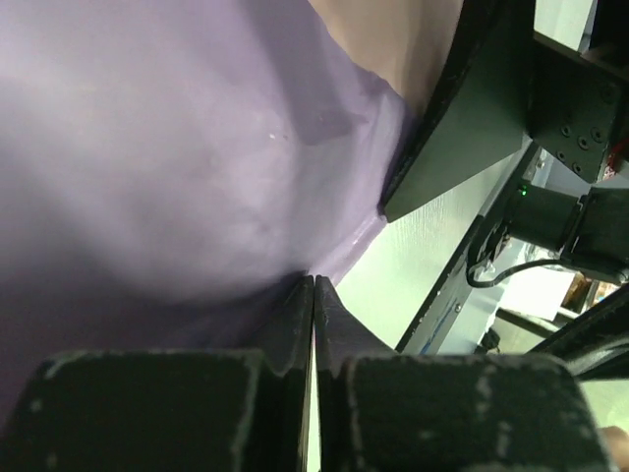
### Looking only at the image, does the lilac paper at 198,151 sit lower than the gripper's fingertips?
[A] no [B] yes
A

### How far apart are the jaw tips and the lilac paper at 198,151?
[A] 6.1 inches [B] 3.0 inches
B

